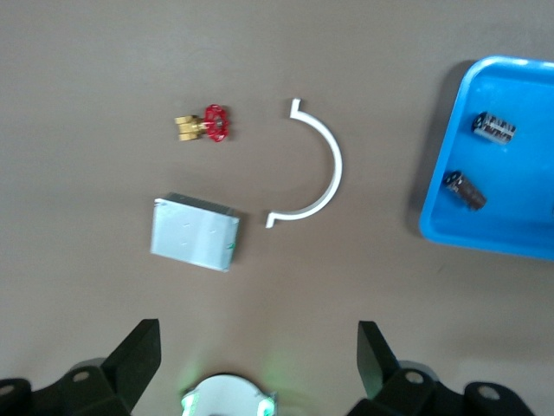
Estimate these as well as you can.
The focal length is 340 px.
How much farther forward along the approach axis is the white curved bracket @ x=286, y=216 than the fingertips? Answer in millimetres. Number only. 360
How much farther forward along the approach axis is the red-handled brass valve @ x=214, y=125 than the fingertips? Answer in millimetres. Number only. 311
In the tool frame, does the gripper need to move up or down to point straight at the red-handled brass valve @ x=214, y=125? up
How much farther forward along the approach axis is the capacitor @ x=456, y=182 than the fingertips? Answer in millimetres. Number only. 324
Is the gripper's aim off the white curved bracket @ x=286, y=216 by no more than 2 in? Yes.
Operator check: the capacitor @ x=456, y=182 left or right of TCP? right
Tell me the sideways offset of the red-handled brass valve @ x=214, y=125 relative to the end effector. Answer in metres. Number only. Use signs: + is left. 0.080
